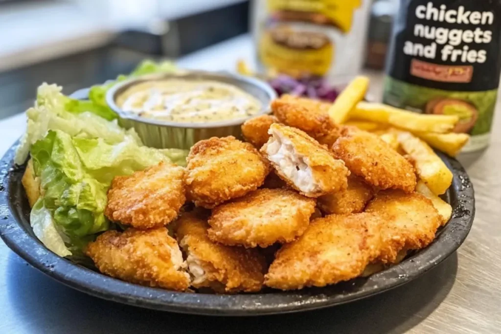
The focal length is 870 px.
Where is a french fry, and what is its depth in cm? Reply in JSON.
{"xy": [403, 118], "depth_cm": 41.8}
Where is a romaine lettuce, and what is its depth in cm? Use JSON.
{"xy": [84, 179], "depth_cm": 35.3}
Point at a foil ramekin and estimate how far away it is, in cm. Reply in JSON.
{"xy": [189, 130], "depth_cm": 40.5}
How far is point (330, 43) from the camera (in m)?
0.589
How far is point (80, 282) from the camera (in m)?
0.312
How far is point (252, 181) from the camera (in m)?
0.345
